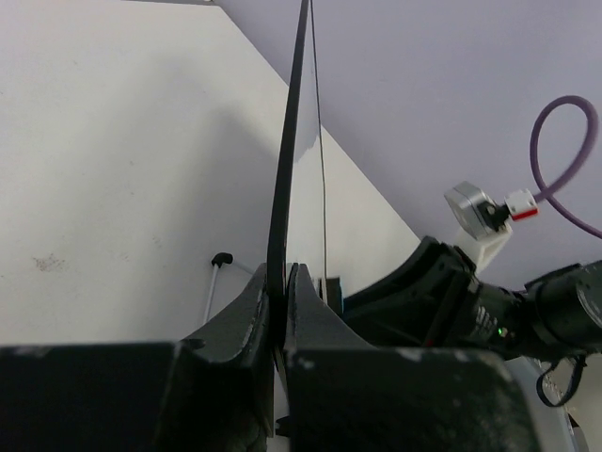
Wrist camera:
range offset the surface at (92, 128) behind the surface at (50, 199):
0.065m
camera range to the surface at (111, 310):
0.286m
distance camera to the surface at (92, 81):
0.395m
